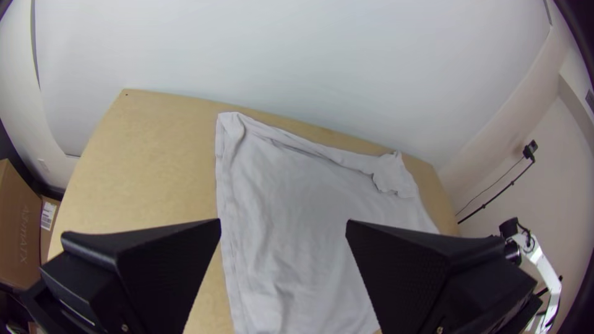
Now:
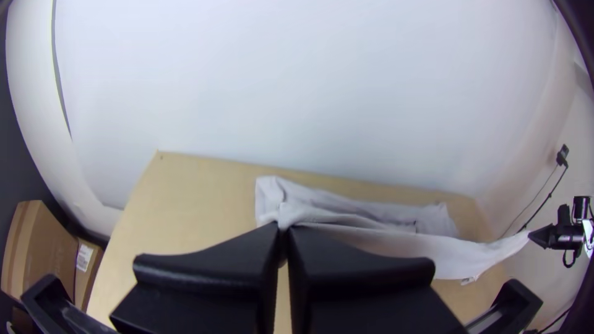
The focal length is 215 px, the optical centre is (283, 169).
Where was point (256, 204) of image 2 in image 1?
[216, 139]
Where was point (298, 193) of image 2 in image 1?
[258, 130]
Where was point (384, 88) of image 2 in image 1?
[353, 40]
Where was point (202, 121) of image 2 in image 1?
[170, 57]
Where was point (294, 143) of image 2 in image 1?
[259, 83]
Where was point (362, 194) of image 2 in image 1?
[322, 139]
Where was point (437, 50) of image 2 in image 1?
[412, 15]
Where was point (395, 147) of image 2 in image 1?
[358, 99]
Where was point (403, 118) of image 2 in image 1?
[369, 72]
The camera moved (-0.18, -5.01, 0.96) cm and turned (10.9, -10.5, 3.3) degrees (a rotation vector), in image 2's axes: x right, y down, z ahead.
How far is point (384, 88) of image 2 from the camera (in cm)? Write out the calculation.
In image 1: (353, 40)
Lens distortion: too large to triangulate
Depth by eye ≈ 43.5 cm
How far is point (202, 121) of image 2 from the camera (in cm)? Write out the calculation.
In image 1: (170, 57)
Lens distortion: too large to triangulate
Depth by eye ≈ 47.5 cm
